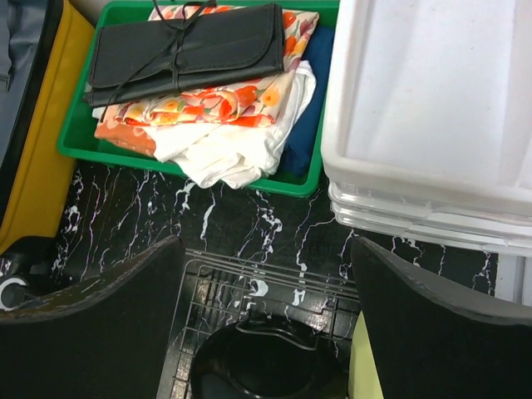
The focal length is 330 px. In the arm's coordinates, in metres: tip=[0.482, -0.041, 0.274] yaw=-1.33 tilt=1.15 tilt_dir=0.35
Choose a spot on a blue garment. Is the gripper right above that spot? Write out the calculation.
Blue garment: at (296, 157)
Where the gripper would land: (316, 273)
Error right in the image ≈ -0.014 m
Error up in the image ≈ 0.129 m
Image right, in the arm's axes = (cos(yaw), sin(yaw)) = (cos(-1.33), sin(-1.33)) = (0.238, -0.971)
Image up, in the arm's axes = (-sin(yaw), cos(yaw)) = (0.971, 0.238)
Move = error right · image right + error up · image up = -0.014 · (0.238, -0.971) + 0.129 · (0.971, 0.238) = (0.122, 0.044) m
Target = tip + move = (0.482, -0.041) + (0.122, 0.044) = (0.604, 0.003) m
Distance to move = √(0.122² + 0.044²) = 0.130 m
Lined up (within 0.02 m)? 0.130 ≥ 0.02, so no
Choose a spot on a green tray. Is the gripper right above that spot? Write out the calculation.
Green tray: at (76, 143)
Where the gripper would land: (316, 273)
Error right in the image ≈ -0.334 m
Error up in the image ≈ 0.187 m
Image right, in the arm's axes = (cos(yaw), sin(yaw)) = (cos(-1.33), sin(-1.33)) = (0.238, -0.971)
Image up, in the arm's axes = (-sin(yaw), cos(yaw)) = (0.971, 0.238)
Move = error right · image right + error up · image up = -0.334 · (0.238, -0.971) + 0.187 · (0.971, 0.238) = (0.102, 0.369) m
Target = tip + move = (0.482, -0.041) + (0.102, 0.369) = (0.584, 0.328) m
Distance to move = √(0.102² + 0.369²) = 0.383 m
Lined up (within 0.02 m)? 0.383 ≥ 0.02, so no
